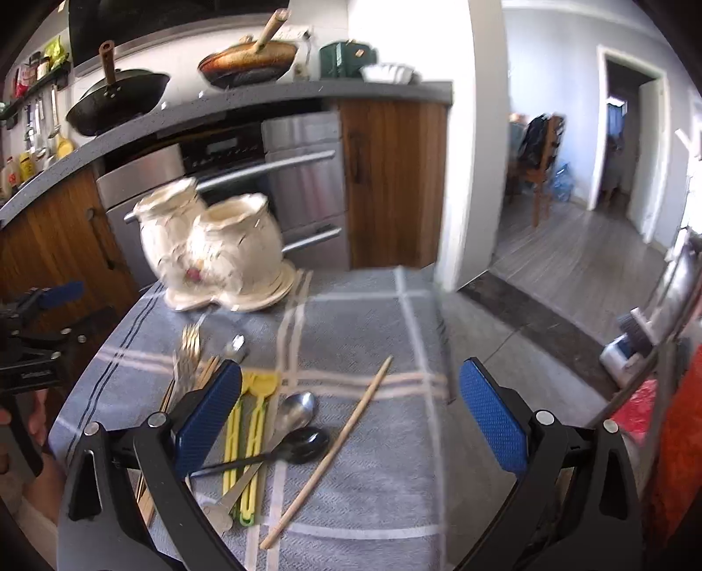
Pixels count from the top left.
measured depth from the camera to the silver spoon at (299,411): 20.0 cm
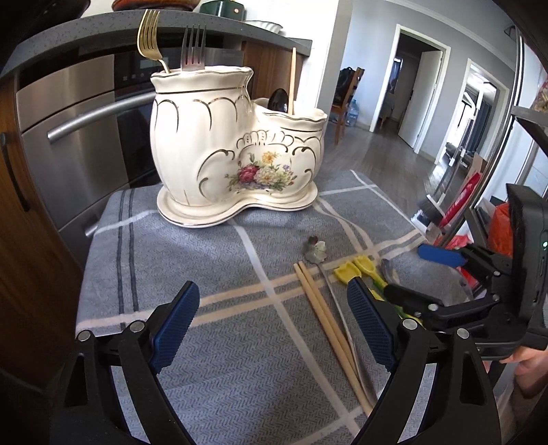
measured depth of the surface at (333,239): 22.7 cm
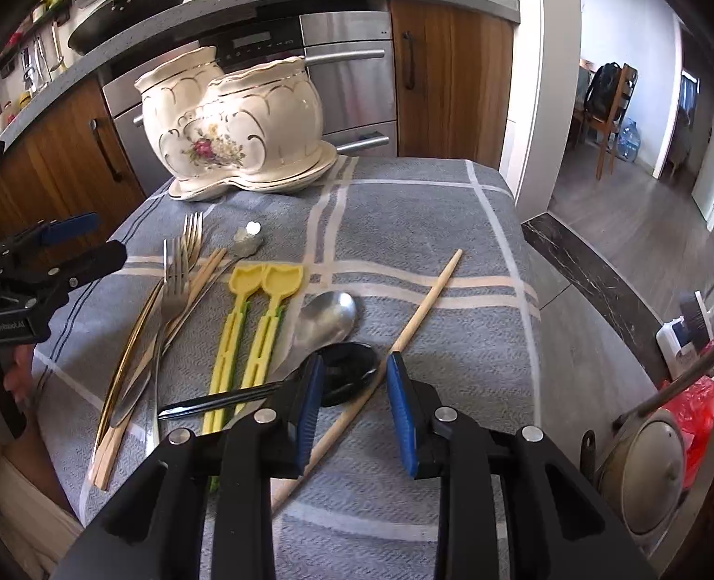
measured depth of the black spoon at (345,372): 11.8 cm
